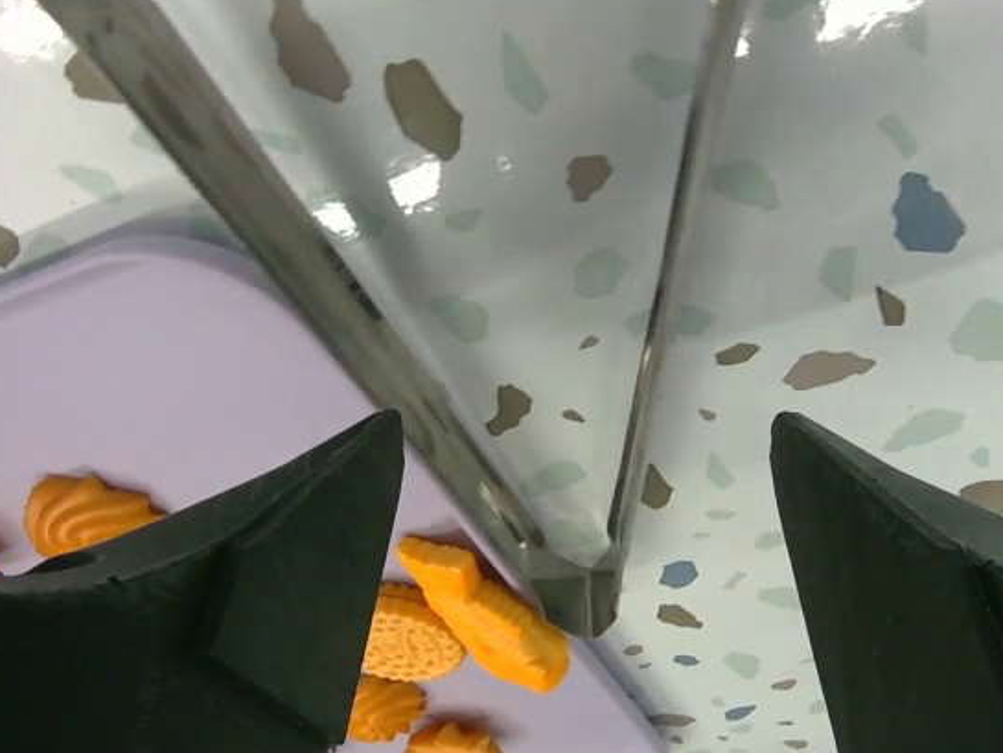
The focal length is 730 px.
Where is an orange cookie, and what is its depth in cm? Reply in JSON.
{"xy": [449, 746], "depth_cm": 28.8}
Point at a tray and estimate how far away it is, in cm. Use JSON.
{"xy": [149, 363], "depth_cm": 17.8}
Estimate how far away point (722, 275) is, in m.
0.160
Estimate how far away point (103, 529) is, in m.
0.209
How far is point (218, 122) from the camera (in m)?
0.141
